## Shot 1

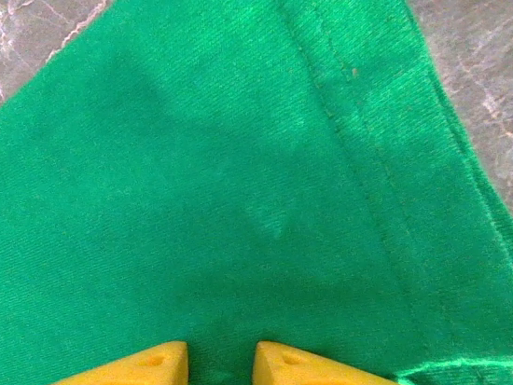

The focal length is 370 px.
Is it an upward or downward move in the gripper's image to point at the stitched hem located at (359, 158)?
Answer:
up
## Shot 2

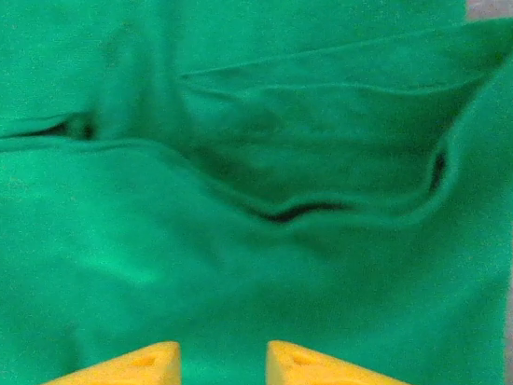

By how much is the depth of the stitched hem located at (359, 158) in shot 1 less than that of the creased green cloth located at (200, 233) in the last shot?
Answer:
5.5 cm
